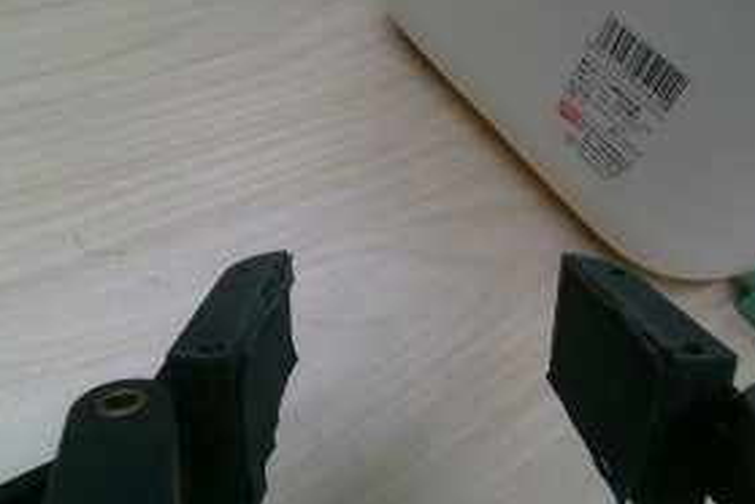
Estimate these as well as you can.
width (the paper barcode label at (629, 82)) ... 26 mm
